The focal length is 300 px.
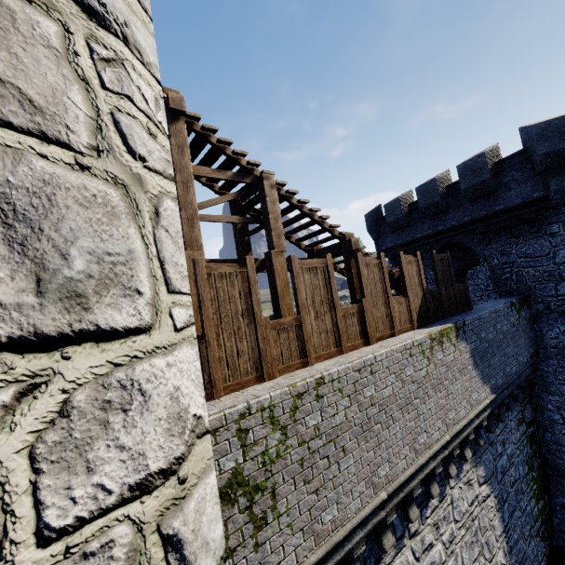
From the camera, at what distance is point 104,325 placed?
1.21 meters

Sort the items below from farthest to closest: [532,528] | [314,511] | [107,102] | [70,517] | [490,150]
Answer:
[490,150], [532,528], [314,511], [107,102], [70,517]

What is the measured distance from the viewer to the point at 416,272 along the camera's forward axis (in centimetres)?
884

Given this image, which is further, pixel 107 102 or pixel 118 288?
pixel 107 102

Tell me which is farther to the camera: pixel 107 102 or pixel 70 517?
pixel 107 102

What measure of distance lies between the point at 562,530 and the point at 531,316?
834 cm

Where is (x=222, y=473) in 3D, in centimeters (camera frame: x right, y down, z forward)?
(-77, 246, 383)

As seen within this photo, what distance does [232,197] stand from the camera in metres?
6.49

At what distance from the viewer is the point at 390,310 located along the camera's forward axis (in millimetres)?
7697

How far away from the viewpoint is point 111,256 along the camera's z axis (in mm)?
1280

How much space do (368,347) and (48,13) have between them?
676cm

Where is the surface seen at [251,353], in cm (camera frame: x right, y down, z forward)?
(-53, 121, 508)

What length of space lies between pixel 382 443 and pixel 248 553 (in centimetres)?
307

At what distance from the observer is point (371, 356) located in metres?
6.02

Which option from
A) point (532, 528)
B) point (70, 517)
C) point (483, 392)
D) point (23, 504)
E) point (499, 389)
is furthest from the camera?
point (532, 528)

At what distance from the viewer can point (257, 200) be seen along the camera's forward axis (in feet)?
25.9

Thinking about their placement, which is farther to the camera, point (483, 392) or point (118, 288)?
point (483, 392)

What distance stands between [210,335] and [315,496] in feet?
9.83

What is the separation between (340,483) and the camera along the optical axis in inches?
196

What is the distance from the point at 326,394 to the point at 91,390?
450 cm

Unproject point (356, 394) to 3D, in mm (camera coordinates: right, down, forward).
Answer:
(1392, 2092, 5566)

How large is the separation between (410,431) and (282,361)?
339cm

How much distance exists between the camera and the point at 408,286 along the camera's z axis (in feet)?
27.4
